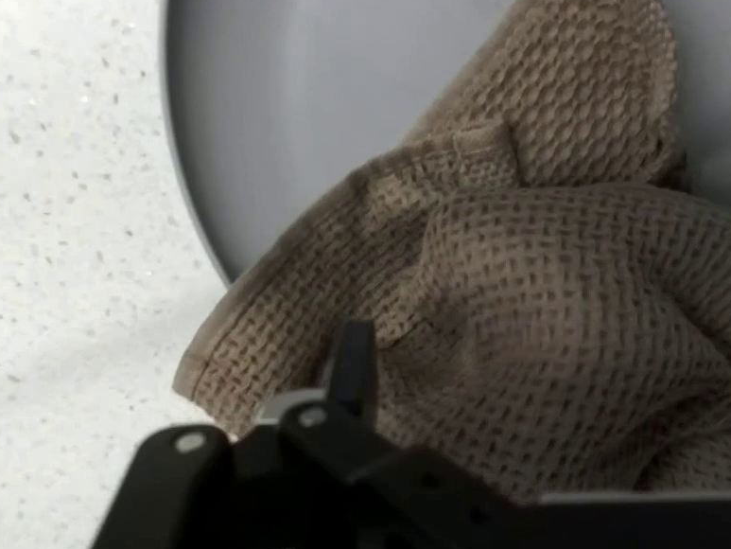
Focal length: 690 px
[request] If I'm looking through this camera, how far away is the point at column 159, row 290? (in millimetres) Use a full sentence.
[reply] From the lens, the point at column 159, row 290 is about 252 mm away.
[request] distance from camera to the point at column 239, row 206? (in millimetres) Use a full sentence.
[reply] From the lens, the point at column 239, row 206 is about 227 mm away.
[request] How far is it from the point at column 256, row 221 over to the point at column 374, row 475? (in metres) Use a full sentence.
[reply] The segment joining the point at column 256, row 221 and the point at column 374, row 475 has a length of 0.149 m.
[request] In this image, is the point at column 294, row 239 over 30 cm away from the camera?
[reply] no
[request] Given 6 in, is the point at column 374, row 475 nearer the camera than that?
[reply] yes
